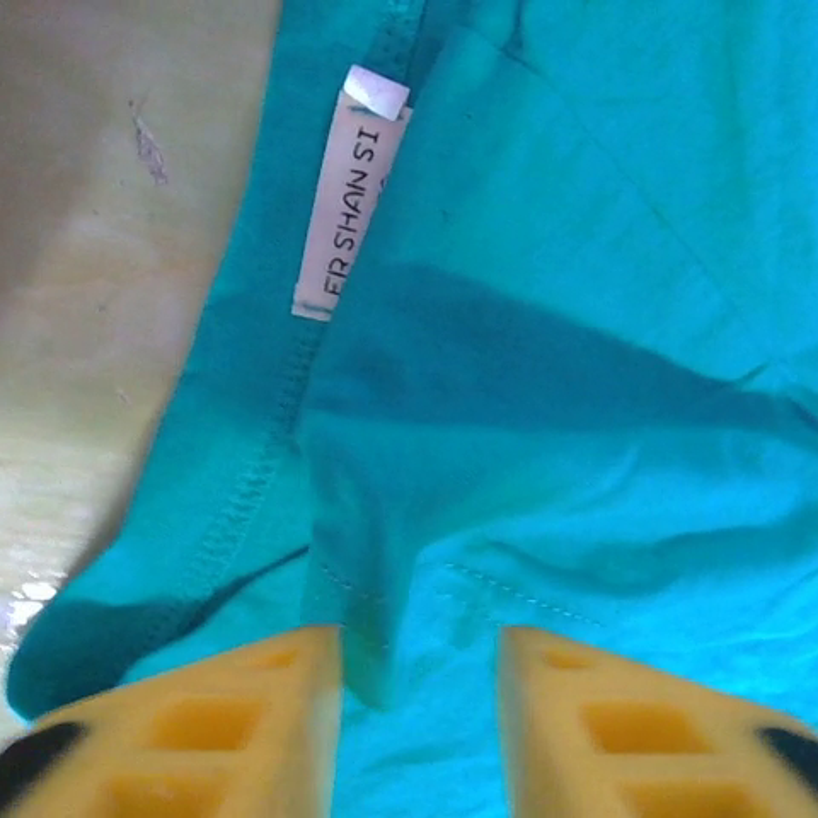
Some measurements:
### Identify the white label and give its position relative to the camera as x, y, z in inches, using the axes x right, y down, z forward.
(-0.4, -1.5, 4.6)

